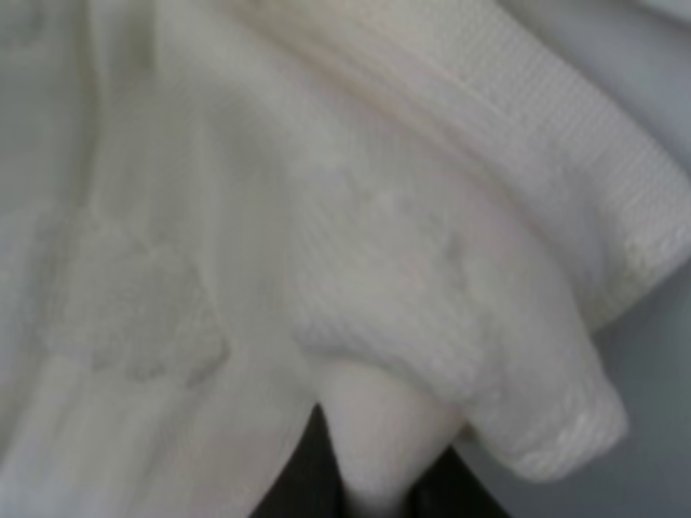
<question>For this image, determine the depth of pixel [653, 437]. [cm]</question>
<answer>13.8cm</answer>
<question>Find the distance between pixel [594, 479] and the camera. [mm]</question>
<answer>142mm</answer>
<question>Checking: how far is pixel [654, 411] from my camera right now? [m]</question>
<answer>0.136m</answer>
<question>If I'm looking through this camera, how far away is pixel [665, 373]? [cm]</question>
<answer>13.4cm</answer>
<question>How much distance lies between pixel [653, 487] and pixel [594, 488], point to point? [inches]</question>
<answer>0.5in</answer>
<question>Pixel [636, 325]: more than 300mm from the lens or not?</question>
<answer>no</answer>
